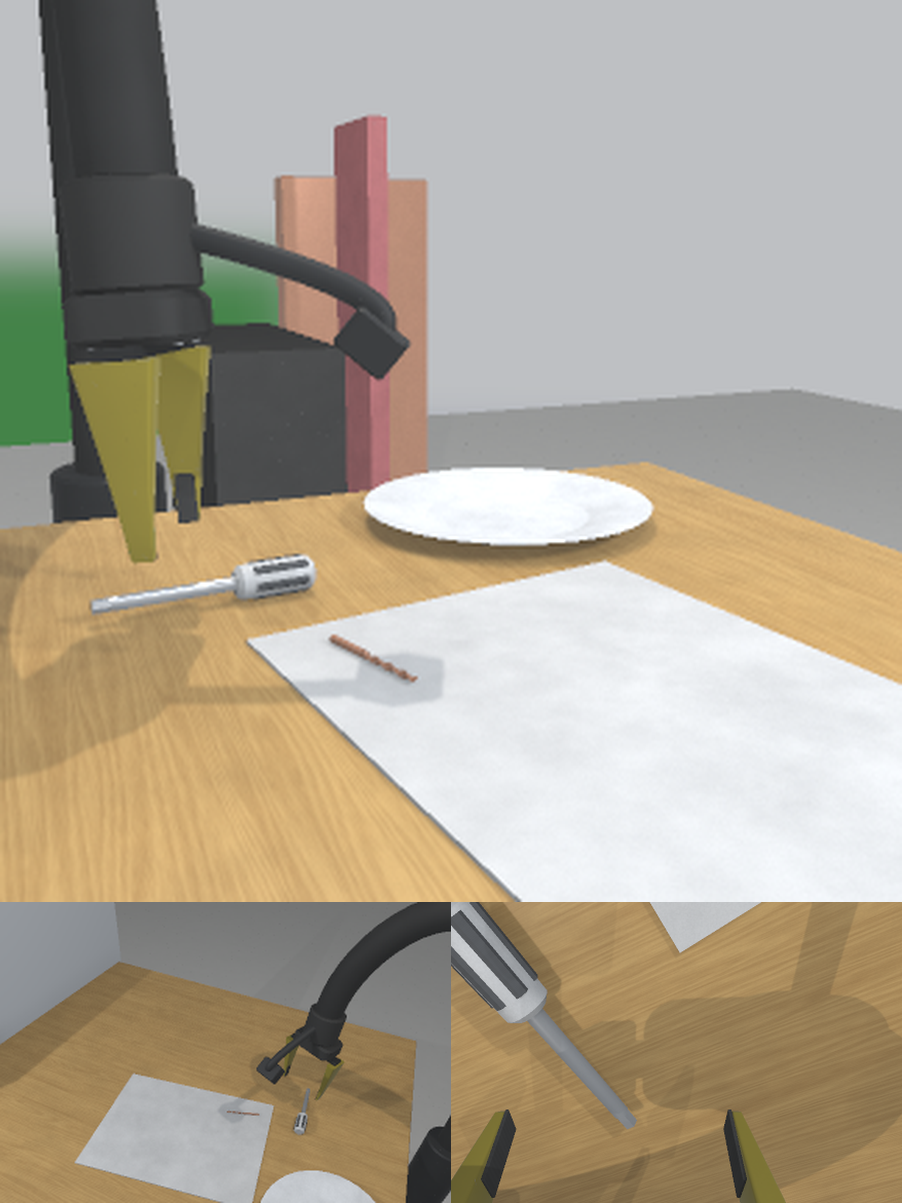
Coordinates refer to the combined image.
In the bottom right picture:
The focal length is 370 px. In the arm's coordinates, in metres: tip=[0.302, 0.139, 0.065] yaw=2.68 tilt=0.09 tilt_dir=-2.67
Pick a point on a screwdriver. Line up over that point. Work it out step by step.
Screwdriver: at (507, 982)
Spot straight below the gripper: (619, 1045)
Error right in the image ≈ -0.037 m
Error up in the image ≈ 0.044 m
Image right, in the arm's axes = (cos(yaw), sin(yaw)) = (cos(2.68), sin(2.68)) = (-0.895, 0.445)
Image up, in the arm's axes = (-sin(yaw), cos(yaw)) = (-0.445, -0.895)
Move = error right × image right + error up × image up = -0.037 × (-0.895, 0.445) + 0.044 × (-0.445, -0.895) = (0.014, -0.056) m
Goal = tip + move = (0.302, 0.139) + (0.014, -0.056) = (0.316, 0.083) m
Distance to move = √(0.014² + (-0.056)²) = 0.058 m
Lined up before moving (within 0.02 m)? 0.058 ≥ 0.02, so no
